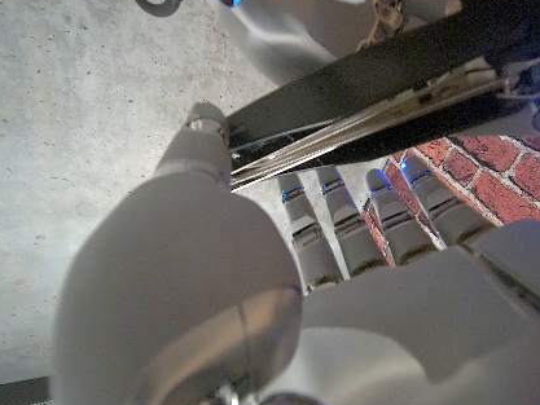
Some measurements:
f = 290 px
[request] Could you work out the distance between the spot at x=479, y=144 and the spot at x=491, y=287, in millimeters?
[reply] ~671 millimeters
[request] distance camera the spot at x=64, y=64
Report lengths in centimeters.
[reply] ~65.1 centimeters
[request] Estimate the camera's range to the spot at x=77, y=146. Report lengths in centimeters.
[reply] ~74.1 centimeters
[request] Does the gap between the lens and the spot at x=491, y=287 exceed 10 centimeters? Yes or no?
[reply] No
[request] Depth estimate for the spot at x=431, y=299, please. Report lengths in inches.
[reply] ~2.3 inches
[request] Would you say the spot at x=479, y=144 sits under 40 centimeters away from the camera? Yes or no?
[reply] No
